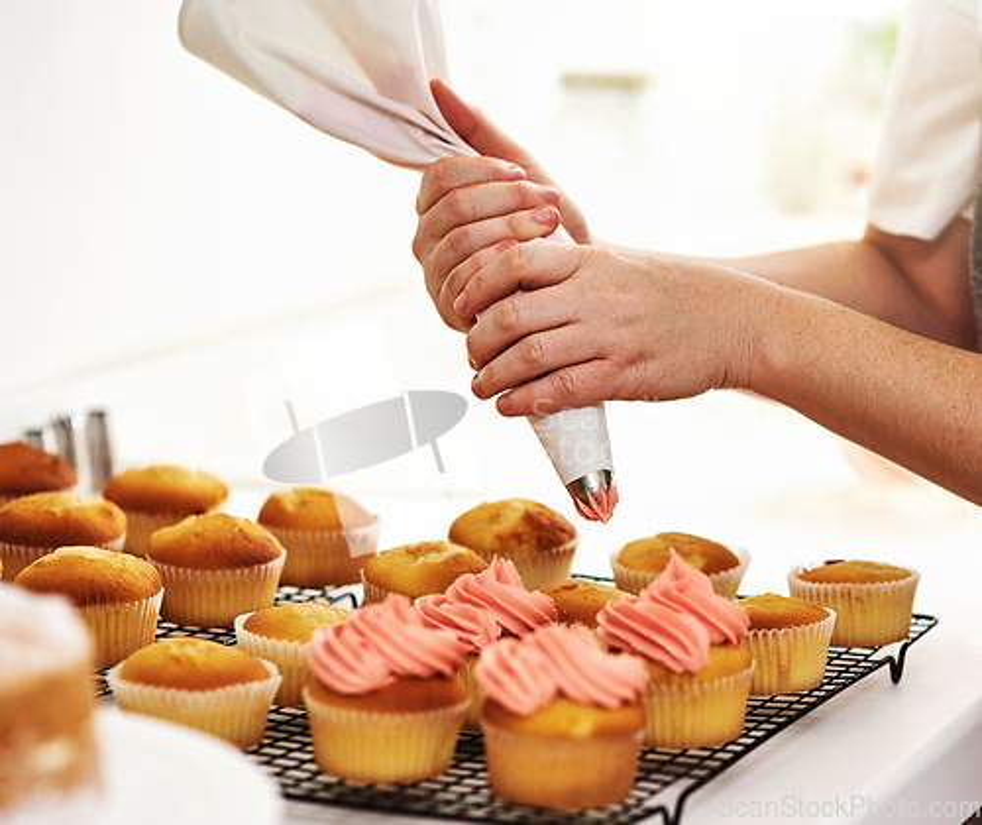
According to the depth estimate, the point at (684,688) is 96.1 centimeters from the camera.
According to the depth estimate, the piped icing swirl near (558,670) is 91.7 centimeters from the camera.
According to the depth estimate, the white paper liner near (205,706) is 93.9 centimeters from the camera.
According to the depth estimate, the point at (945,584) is 126.2 centimeters from the camera.
